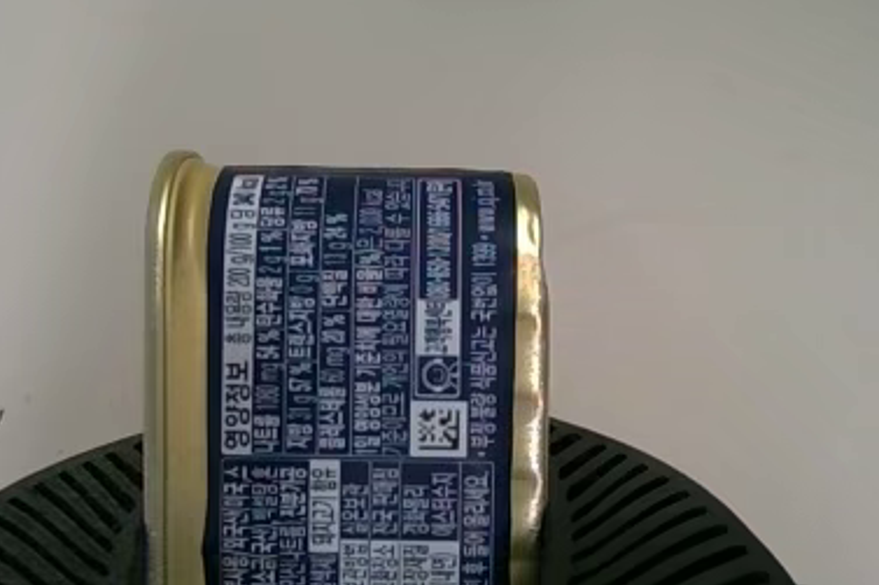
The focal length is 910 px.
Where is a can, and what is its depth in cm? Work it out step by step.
Position in the image: (350, 327)
Opposite edges: (145, 504), (544, 504)
Span in the image = 544 - 145 = 399 px
True span: about 4.6 cm
Distance from the camera = focal length * true span / span in the image = 910 * 4.6 / 399 = 10.5 cm
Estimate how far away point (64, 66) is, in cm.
27.4
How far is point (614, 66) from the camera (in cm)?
23.2
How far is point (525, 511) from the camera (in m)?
0.106
